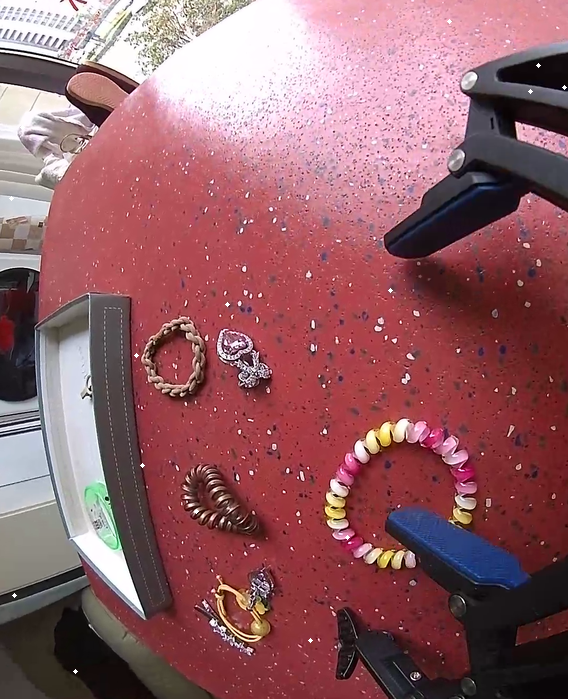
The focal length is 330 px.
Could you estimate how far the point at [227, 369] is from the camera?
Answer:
17.7 cm.
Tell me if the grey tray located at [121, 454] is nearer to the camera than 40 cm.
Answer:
Yes.
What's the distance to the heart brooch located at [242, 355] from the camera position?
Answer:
15.9 cm.
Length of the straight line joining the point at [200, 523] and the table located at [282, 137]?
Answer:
22.9 cm.
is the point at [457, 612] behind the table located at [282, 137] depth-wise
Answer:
No.
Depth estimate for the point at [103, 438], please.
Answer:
20.7 cm.
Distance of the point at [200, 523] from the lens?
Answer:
17.1 cm.
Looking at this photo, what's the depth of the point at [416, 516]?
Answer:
9.6 cm.
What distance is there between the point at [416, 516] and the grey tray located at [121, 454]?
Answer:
21.2 cm.
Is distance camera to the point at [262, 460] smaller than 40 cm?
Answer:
Yes.
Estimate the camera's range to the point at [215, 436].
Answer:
18.4 cm.
